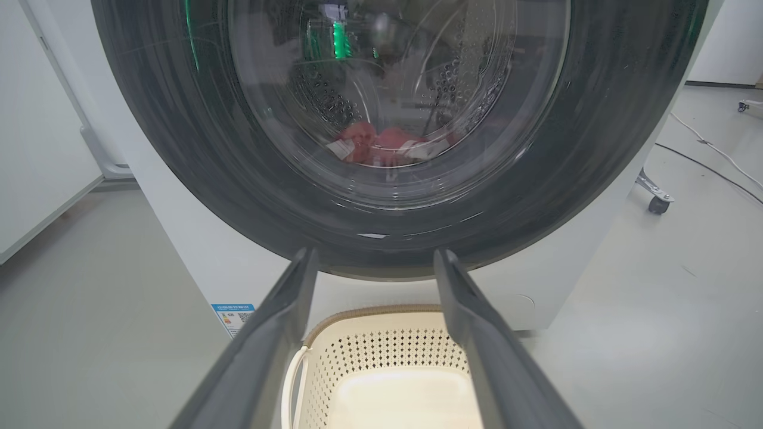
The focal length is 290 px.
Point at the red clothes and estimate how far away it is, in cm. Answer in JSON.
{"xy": [382, 146], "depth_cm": 38.3}
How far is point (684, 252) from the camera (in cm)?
72.4
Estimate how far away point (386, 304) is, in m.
0.443
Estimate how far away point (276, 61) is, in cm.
27.8
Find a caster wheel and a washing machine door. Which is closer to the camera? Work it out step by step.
Caster wheel: at (656, 202), depth ≈ 85.0 cm
Washing machine door: at (179, 148), depth ≈ 25.0 cm
Depths: 25.0 < 85.0
Answer: washing machine door
